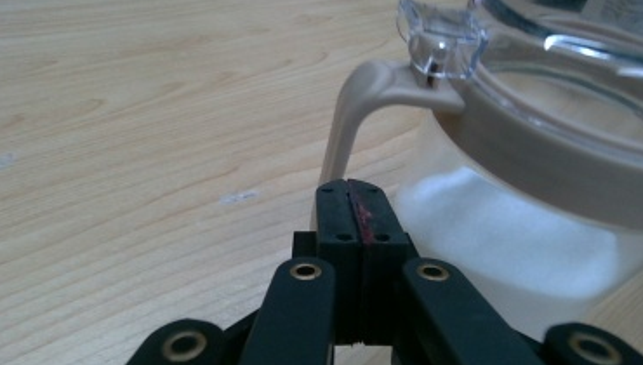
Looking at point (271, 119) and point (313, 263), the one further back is point (271, 119).
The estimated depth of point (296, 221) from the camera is 0.176 metres.
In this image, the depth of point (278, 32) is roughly 0.323 metres.
